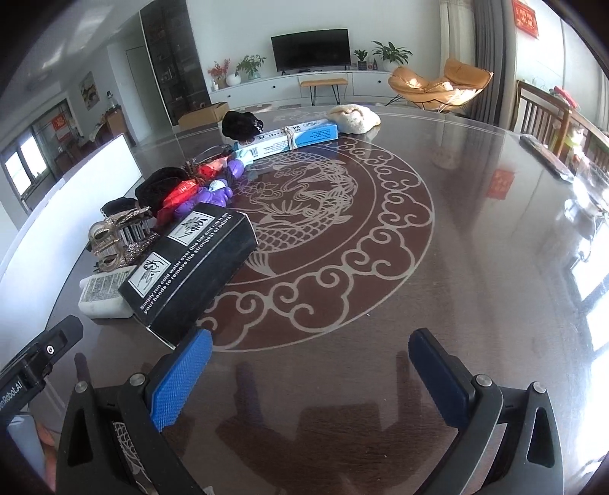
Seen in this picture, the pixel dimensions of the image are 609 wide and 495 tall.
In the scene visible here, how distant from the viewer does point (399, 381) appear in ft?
0.35

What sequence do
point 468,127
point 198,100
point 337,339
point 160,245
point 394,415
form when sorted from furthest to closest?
point 198,100, point 468,127, point 160,245, point 337,339, point 394,415

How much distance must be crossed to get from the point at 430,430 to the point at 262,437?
3.44 inches

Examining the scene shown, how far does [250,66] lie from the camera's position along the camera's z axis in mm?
2034

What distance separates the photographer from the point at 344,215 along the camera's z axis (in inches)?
7.53

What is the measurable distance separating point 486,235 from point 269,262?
185 millimetres

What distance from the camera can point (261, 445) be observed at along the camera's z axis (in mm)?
92

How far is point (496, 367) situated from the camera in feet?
0.32

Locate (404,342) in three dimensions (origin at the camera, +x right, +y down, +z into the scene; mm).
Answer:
(54, 46, 120)

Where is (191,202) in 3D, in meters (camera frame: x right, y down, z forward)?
(-0.113, -0.057, 0.201)

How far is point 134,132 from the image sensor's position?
2867 mm

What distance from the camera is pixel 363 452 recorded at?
0.09m

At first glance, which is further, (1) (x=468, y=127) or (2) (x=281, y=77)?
(2) (x=281, y=77)

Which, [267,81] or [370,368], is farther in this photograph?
[267,81]

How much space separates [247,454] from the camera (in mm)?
88

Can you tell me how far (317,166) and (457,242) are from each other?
17.0cm

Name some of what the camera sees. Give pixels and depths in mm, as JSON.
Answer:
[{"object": "desk", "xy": [438, 236], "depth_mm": 165}]

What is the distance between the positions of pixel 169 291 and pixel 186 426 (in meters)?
0.08
